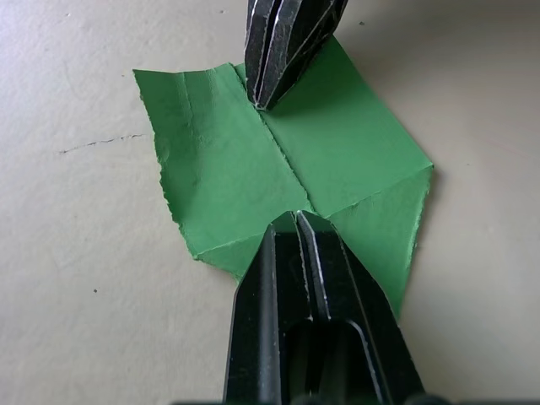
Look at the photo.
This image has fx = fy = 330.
<question>Can you tell if pixel (164, 36) is closer to the camera than pixel (286, 232)?</question>
<answer>No</answer>
<question>Distance of pixel (186, 384) from the lens?</question>
<answer>9.1 cm</answer>
<question>I'd like the distance from the camera to pixel (143, 101).</question>
<answer>12.3 cm</answer>
